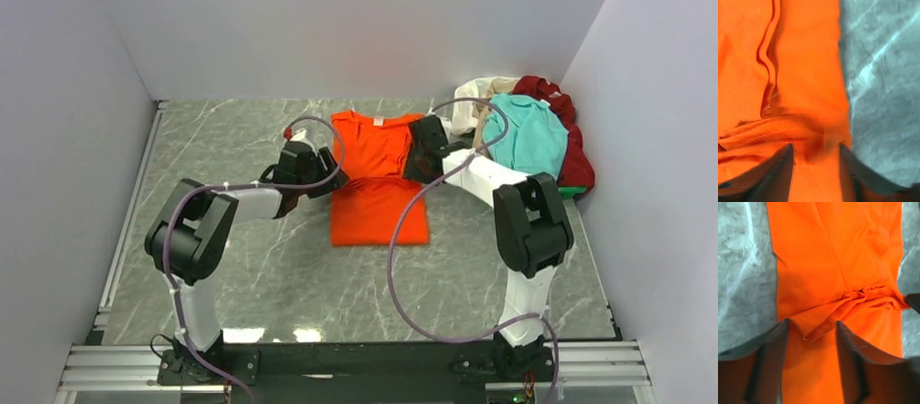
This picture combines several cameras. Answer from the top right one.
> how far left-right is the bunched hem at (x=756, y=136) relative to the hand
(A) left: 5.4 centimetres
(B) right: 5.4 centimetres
(A)
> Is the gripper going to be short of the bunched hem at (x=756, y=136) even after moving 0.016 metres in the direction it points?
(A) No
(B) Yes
(B)
